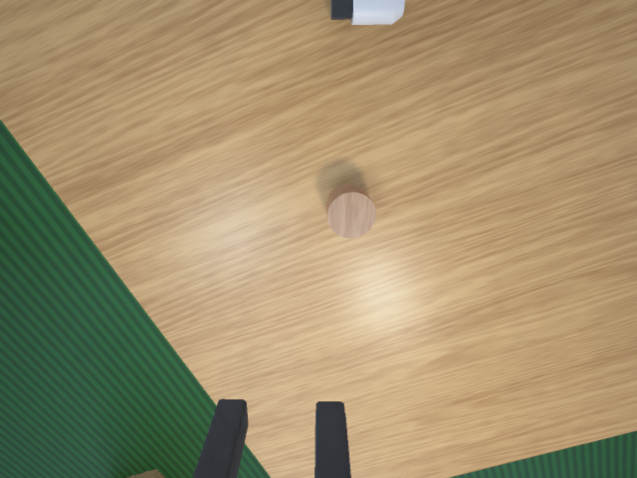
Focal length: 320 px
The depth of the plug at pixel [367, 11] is 8 inches.
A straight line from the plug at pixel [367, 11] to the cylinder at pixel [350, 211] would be 5 inches long.
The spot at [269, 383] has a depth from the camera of 14 inches.
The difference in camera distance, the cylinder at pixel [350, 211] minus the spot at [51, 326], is -35 inches.
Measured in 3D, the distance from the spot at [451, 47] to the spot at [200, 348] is 14 inches.
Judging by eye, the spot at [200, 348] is 13 inches from the camera.
